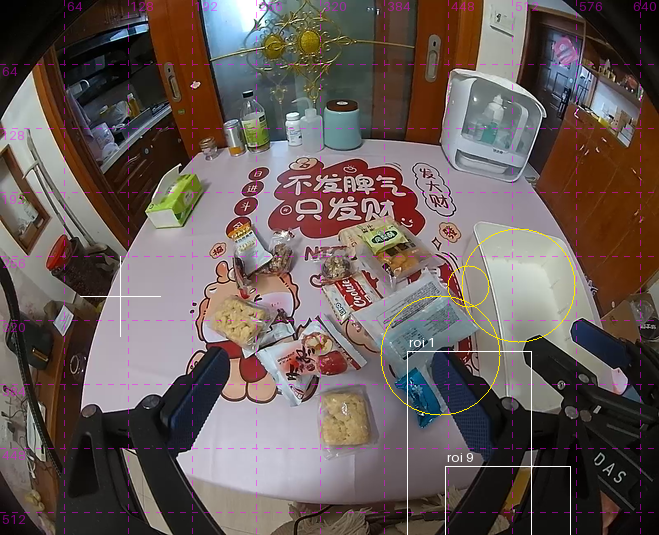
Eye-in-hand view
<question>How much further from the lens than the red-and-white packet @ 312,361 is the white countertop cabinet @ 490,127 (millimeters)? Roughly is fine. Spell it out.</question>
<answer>one hundred eighty-nine millimetres</answer>
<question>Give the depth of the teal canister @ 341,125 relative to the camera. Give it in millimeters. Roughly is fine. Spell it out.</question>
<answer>five hundred ninety-two millimetres</answer>
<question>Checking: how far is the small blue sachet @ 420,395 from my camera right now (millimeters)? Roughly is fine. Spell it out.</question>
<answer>two hundred eighty-eight millimetres</answer>
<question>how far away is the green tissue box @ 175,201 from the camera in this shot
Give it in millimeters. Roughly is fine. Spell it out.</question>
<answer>four hundred seventy-two millimetres</answer>
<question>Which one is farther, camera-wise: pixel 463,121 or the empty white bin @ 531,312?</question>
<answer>pixel 463,121</answer>
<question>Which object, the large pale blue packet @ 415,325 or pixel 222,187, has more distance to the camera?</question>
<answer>pixel 222,187</answer>
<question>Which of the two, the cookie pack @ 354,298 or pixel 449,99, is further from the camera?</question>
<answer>pixel 449,99</answer>
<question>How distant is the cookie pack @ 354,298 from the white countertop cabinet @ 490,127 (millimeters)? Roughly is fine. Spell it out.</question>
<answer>five hundred ninety-seven millimetres</answer>
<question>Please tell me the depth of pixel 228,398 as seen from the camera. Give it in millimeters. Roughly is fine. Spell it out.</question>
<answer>three hundred fourteen millimetres</answer>
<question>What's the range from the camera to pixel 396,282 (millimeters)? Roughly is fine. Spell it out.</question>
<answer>three hundred seventy-eight millimetres</answer>
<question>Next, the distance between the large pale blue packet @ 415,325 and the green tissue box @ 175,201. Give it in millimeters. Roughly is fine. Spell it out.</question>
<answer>five hundred thirty-seven millimetres</answer>
